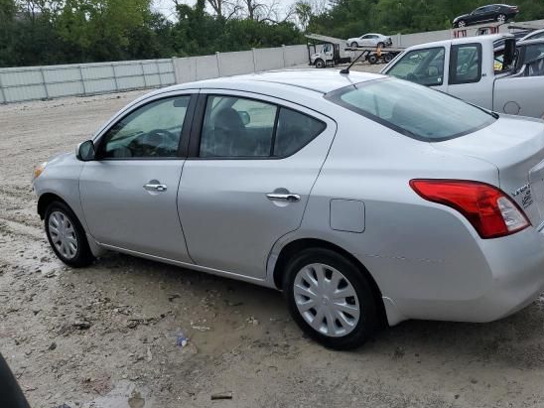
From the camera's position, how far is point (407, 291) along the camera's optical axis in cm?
295

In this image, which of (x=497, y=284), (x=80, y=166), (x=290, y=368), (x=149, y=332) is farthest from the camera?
(x=80, y=166)

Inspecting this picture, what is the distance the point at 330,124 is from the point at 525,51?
206 inches

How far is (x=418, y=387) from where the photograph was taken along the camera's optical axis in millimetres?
2986

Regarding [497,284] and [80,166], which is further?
[80,166]

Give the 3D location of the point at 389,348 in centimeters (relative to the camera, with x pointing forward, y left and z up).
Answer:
(336, -73, -90)

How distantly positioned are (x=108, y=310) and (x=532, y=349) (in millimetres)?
3040

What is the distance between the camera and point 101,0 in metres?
51.4

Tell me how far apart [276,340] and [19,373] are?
5.51 ft

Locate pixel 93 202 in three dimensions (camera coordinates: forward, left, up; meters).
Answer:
(4.58, 1.47, 0.02)

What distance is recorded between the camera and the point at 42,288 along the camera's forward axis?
4877 millimetres

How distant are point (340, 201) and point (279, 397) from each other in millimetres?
1150

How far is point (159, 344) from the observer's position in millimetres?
3748

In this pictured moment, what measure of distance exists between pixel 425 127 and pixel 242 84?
4.19ft

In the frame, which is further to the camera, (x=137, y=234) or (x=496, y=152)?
(x=137, y=234)

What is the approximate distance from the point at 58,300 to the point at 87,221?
2.28ft

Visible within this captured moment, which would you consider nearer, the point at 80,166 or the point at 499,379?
the point at 499,379

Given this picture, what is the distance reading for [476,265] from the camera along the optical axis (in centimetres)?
272

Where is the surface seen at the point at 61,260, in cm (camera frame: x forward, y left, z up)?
(537, 204, -55)

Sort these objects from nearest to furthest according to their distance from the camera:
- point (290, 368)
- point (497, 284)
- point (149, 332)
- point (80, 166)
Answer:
1. point (497, 284)
2. point (290, 368)
3. point (149, 332)
4. point (80, 166)

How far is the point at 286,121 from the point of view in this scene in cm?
346

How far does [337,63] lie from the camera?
32920mm

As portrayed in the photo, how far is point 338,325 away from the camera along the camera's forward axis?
334 cm
